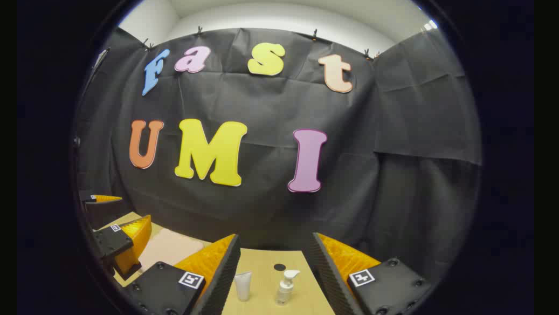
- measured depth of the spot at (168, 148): 31.1 inches
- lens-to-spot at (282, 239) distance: 33.0 inches
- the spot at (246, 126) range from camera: 32.0 inches
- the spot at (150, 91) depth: 30.9 inches
